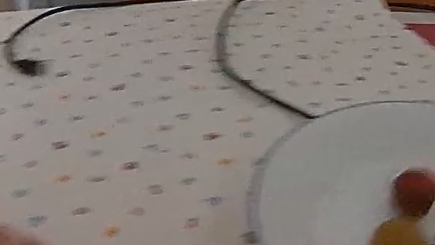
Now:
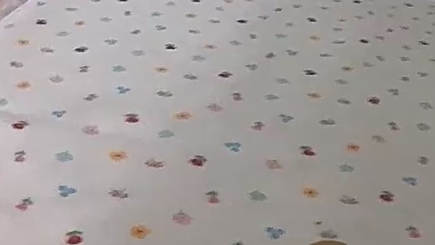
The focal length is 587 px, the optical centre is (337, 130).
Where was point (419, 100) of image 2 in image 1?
out of view
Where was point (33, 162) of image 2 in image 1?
out of view
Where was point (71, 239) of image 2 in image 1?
out of view
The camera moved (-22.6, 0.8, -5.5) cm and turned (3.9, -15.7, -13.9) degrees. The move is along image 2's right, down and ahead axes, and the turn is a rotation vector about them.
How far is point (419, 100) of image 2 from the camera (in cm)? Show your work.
Same point in image 1: out of view, so can't triangulate
Depth by eye ≈ 36.5 cm
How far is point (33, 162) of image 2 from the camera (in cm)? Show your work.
Same point in image 1: out of view, so can't triangulate
Depth by eye ≈ 23.0 cm
